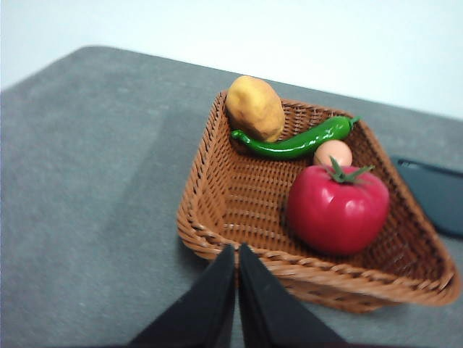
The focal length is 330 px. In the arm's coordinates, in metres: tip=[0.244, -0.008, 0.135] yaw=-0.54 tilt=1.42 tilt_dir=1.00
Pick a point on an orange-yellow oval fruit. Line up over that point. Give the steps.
Orange-yellow oval fruit: pixel (255, 107)
Going straight down, the gripper lands: below the image
Error right in the image ≈ 0.024 m
Error up in the image ≈ 0.254 m
Image right, in the arm's axes = (cos(yaw), sin(yaw)) = (cos(-0.54), sin(-0.54)) = (0.858, -0.514)
Image up, in the arm's axes = (-sin(yaw), cos(yaw)) = (0.514, 0.858)
Move = error right · image right + error up · image up = 0.024 · (0.858, -0.514) + 0.254 · (0.514, 0.858) = (0.151, 0.206) m
Target = tip + move = (0.244, -0.008) + (0.151, 0.206) = (0.395, 0.198) m
Length of the move = √(0.151² + 0.206²) = 0.255 m
Lined up already (within 0.02 m)? 0.255 ≥ 0.02, so no
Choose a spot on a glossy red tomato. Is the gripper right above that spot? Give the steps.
Glossy red tomato: pixel (338, 209)
Going straight down, the gripper lands: below the image
Error right in the image ≈ 0.086 m
Error up in the image ≈ 0.112 m
Image right, in the arm's axes = (cos(yaw), sin(yaw)) = (cos(-0.54), sin(-0.54)) = (0.858, -0.514)
Image up, in the arm's axes = (-sin(yaw), cos(yaw)) = (0.514, 0.858)
Move = error right · image right + error up · image up = 0.086 · (0.858, -0.514) + 0.112 · (0.514, 0.858) = (0.131, 0.052) m
Target = tip + move = (0.244, -0.008) + (0.131, 0.052) = (0.375, 0.044) m
Length of the move = √(0.131² + 0.052²) = 0.141 m
Lined up (within 0.02 m)? 0.141 ≥ 0.02, so no
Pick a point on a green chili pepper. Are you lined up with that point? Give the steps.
Green chili pepper: pixel (296, 141)
Going straight down, the gripper lands: below the image
Error right in the image ≈ 0.085 m
Error up in the image ≈ 0.275 m
Image right, in the arm's axes = (cos(yaw), sin(yaw)) = (cos(-0.54), sin(-0.54)) = (0.858, -0.514)
Image up, in the arm's axes = (-sin(yaw), cos(yaw)) = (0.514, 0.858)
Move = error right · image right + error up · image up = 0.085 · (0.858, -0.514) + 0.275 · (0.514, 0.858) = (0.214, 0.192) m
Target = tip + move = (0.244, -0.008) + (0.214, 0.192) = (0.458, 0.184) m
Length of the move = √(0.214² + 0.192²) = 0.288 m
Lined up (within 0.02 m)? 0.288 ≥ 0.02, so no
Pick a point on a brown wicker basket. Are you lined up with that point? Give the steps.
Brown wicker basket: pixel (216, 191)
Going straight down, the gripper lands: below the image
Error right in the image ≈ -0.005 m
Error up in the image ≈ 0.158 m
Image right, in the arm's axes = (cos(yaw), sin(yaw)) = (cos(-0.54), sin(-0.54)) = (0.858, -0.514)
Image up, in the arm's axes = (-sin(yaw), cos(yaw)) = (0.514, 0.858)
Move = error right · image right + error up · image up = -0.005 · (0.858, -0.514) + 0.158 · (0.514, 0.858) = (0.077, 0.138) m
Target = tip + move = (0.244, -0.008) + (0.077, 0.138) = (0.321, 0.130) m
Length of the move = √(0.077² + 0.138²) = 0.158 m
Lined up (within 0.02 m)? 0.158 ≥ 0.02, so no
